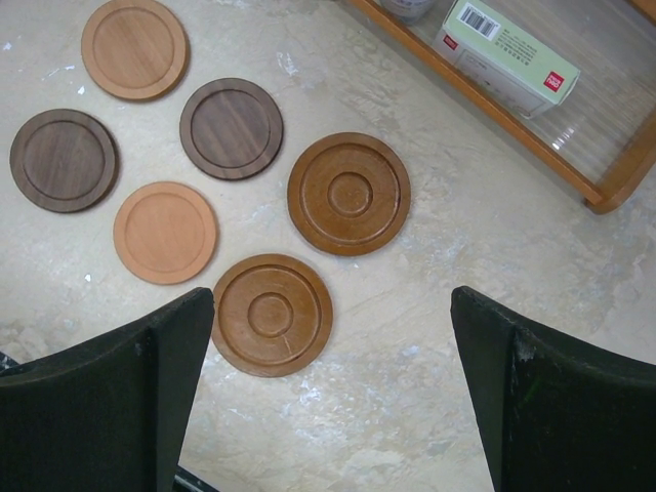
The range from the camera to the surface at 148,125 is 354mm.
The depth of the surface at 262,460 is 367mm.
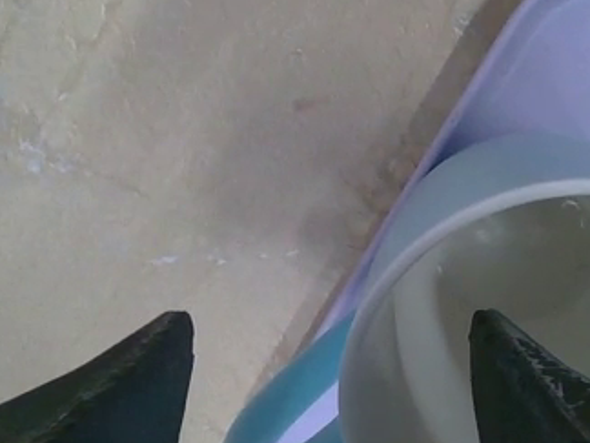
The range from the camera to the surface at 142,361 is 118mm.
The depth of the surface at 377,137 is 220mm.
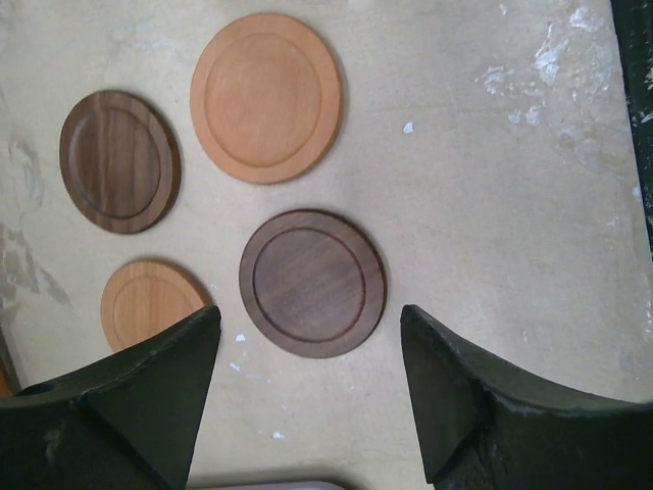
The range from the camera to the surface at 249,304 is 244mm.
The depth of the surface at 517,409 is 61mm.
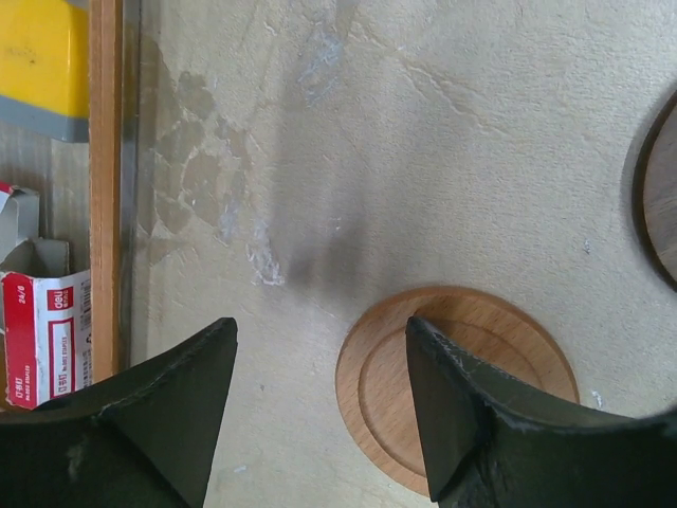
The range from the camera to the surface at 253,143 is 161mm.
The depth of the surface at 305,15 is 143mm.
